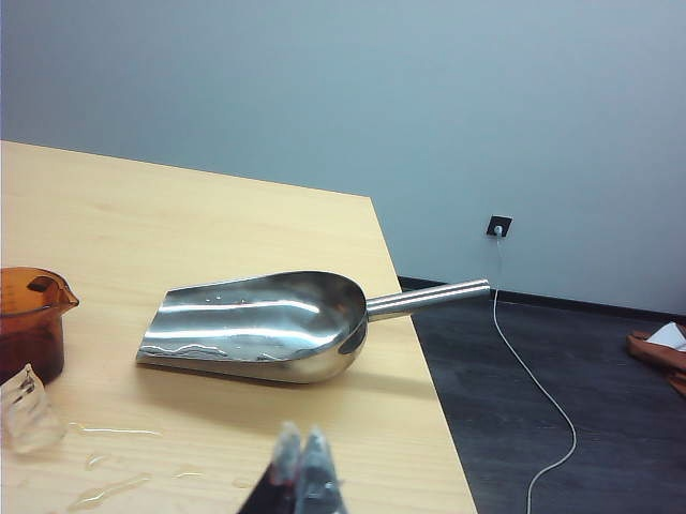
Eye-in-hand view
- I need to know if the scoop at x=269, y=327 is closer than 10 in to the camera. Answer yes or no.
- no
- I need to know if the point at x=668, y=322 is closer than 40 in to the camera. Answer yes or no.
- no
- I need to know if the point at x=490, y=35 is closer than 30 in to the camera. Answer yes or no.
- no
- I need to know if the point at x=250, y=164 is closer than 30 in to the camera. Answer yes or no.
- no
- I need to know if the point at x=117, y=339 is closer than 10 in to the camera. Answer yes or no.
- no
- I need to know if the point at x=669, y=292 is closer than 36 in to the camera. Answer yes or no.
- no
